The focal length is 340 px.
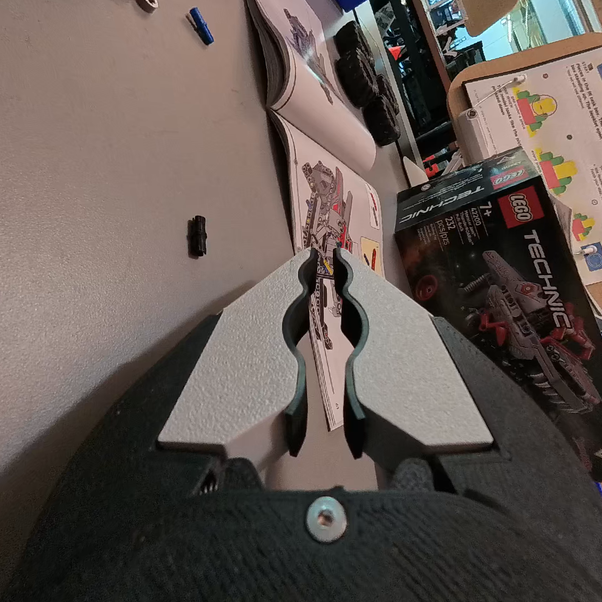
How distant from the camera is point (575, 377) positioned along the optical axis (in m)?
0.28

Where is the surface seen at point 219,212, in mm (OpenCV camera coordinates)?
(-36, -41, 155)

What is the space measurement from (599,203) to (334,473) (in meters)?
0.45

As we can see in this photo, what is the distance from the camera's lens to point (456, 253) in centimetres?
32.2

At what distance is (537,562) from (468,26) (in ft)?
7.17

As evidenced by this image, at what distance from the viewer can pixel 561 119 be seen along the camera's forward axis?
1.277 ft

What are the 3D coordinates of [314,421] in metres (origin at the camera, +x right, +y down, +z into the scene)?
(0.008, 0.057, 0.170)

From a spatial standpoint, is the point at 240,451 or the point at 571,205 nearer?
the point at 240,451

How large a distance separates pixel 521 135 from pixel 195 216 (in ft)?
1.45

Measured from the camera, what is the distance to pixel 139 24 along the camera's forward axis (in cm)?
14.5

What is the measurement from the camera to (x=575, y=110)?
15.24 inches

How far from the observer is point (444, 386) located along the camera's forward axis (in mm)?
73

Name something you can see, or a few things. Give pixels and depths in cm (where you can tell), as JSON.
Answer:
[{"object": "black pin", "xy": [197, 235], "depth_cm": 13.6}, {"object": "open instruction booklet", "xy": [315, 138]}, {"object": "dark set box", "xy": [513, 293], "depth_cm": 29.7}]

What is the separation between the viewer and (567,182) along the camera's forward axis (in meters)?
0.38

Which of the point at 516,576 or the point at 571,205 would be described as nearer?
the point at 516,576

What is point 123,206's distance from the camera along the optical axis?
0.12 metres

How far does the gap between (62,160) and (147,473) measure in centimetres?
9.7
